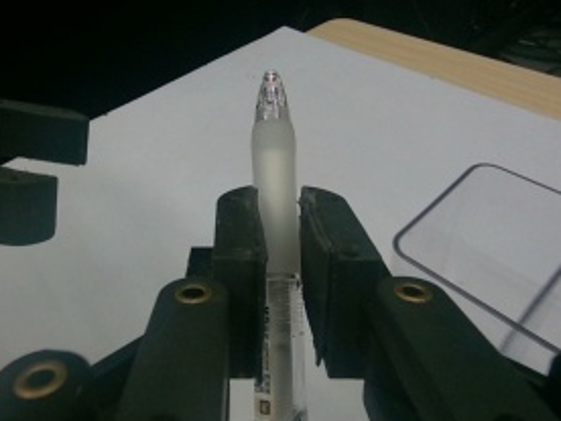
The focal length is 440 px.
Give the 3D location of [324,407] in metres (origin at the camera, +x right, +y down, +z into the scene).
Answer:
(0.020, 0.094, 0.215)

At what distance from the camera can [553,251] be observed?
174 mm

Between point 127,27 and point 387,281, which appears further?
point 127,27

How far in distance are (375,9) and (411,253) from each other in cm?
146.5

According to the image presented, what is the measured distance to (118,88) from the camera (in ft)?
3.752

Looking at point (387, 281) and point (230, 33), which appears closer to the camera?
point (387, 281)

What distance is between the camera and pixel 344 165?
33.9 centimetres

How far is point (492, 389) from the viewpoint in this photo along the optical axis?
0.054 metres

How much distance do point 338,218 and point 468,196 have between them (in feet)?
0.348

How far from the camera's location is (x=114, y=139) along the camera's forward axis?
0.389 metres

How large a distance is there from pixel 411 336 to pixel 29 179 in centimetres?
11.6

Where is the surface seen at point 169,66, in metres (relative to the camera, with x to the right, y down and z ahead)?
(-0.324, -0.422, 1.254)

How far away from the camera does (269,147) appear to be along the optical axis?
0.093 meters

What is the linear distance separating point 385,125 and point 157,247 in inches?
8.20

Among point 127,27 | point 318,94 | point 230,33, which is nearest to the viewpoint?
point 318,94

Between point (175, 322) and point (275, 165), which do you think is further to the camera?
point (275, 165)

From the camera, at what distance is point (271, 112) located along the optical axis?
0.312 ft

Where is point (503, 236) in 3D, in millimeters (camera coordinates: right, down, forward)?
(87, 10, 183)

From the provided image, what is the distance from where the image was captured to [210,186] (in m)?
0.335

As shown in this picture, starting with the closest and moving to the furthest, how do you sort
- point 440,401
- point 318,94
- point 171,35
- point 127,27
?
point 440,401 → point 318,94 → point 127,27 → point 171,35

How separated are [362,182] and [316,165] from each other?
3.9 cm

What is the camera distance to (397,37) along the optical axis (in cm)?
52.1

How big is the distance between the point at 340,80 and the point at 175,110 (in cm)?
16.1
